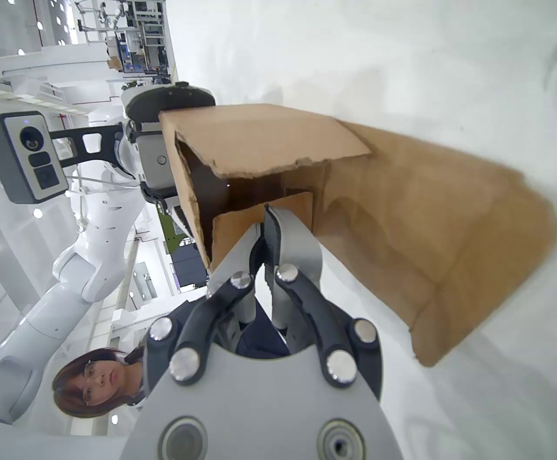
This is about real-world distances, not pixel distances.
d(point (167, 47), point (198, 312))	206 inches.
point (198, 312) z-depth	3 inches.
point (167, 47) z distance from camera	145 inches.
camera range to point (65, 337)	15 inches.
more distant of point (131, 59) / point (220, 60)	Point (131, 59).
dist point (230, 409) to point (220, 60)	11 inches.
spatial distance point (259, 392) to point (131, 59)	229 inches.
